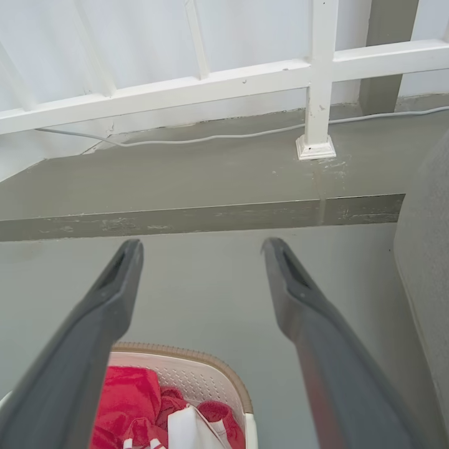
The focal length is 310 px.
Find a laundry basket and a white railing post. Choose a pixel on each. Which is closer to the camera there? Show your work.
Laundry basket: at (190, 370), depth ≈ 35.8 cm
White railing post: at (315, 145), depth ≈ 62.8 cm
Comparison: 35.8 < 62.8
Closer: laundry basket
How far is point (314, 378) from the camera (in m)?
0.070
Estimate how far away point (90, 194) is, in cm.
73.2
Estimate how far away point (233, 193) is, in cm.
61.9
